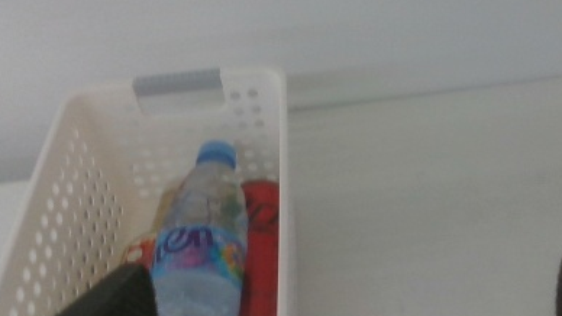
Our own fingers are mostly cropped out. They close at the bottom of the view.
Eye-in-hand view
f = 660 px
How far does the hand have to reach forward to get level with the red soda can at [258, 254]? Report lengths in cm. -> 32.6 centimetres in the pointing direction.
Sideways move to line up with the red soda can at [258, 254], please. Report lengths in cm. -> About 6.2 centimetres left, I think.
